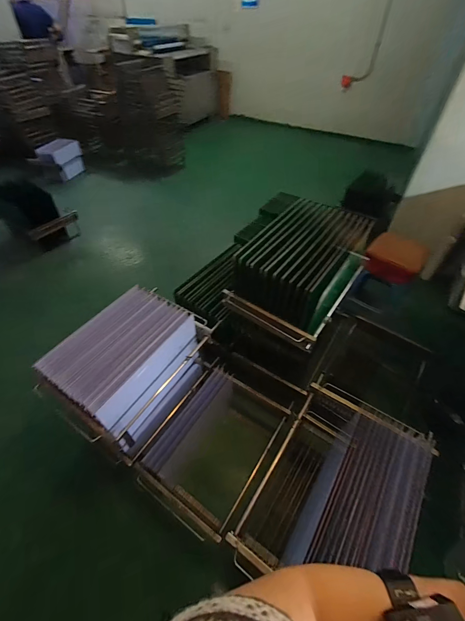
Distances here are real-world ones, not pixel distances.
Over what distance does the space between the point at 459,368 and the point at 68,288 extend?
261.0 centimetres

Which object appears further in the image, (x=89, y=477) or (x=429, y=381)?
(x=429, y=381)

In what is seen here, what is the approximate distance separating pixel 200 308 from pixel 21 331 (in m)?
1.478

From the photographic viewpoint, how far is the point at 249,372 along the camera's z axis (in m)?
1.483

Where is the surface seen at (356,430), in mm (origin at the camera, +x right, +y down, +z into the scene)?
(380, 369, 876)

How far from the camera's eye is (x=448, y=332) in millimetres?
1464

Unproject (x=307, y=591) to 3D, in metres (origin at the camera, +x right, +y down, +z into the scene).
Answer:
(0.079, 0.293, 0.298)

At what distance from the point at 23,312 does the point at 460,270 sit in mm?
2854

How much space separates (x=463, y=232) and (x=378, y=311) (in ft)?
2.032

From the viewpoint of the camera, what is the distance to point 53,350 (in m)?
0.993

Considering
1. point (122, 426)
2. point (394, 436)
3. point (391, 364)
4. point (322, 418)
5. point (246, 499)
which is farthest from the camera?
point (391, 364)

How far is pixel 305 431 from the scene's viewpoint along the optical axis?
1141mm

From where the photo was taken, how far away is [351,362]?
1.715m

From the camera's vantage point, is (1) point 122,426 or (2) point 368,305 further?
(2) point 368,305

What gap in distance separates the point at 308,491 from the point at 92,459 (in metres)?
0.805

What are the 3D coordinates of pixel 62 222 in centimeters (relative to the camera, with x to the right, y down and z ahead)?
(-135.7, -70.4, 227.3)

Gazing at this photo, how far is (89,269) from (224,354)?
1602mm

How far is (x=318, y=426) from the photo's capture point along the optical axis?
117.7cm

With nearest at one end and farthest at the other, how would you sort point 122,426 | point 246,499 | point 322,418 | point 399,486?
point 399,486 < point 122,426 < point 246,499 < point 322,418

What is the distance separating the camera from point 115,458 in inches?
42.36

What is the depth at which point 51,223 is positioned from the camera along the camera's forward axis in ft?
7.451

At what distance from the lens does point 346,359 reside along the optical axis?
175.4 cm

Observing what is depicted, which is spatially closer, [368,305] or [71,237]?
[368,305]
